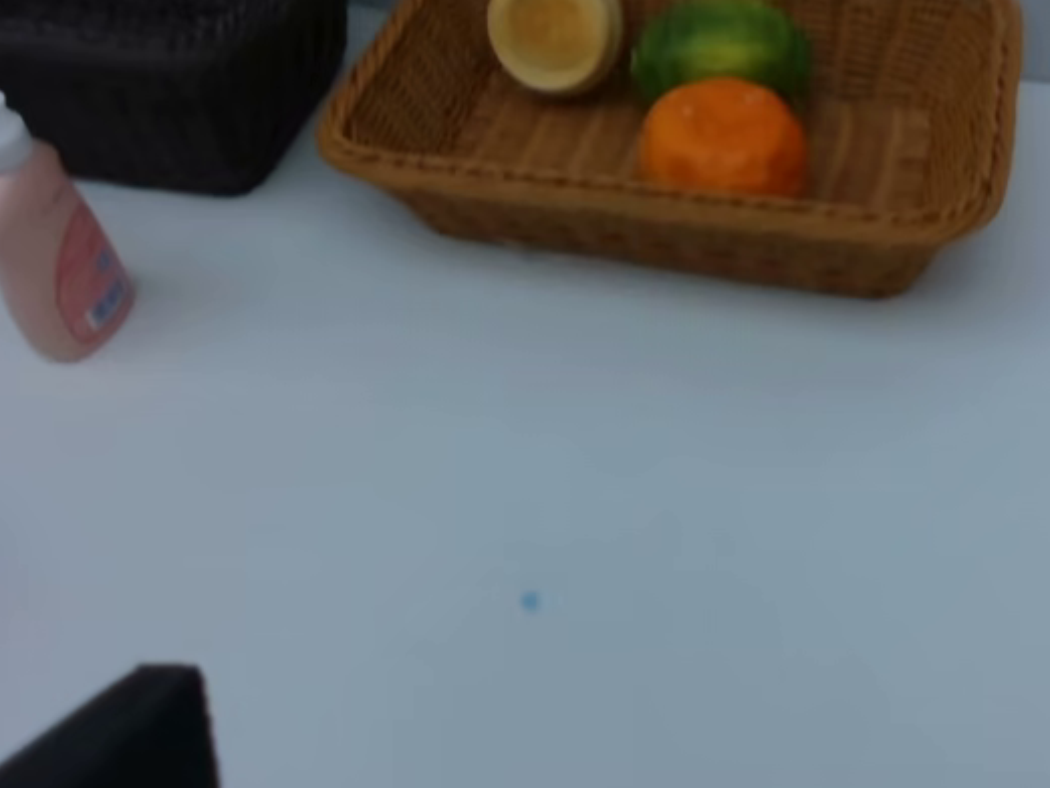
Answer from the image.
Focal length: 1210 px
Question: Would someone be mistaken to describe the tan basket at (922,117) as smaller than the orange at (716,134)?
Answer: Yes

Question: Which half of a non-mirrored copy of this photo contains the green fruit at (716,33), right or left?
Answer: Right

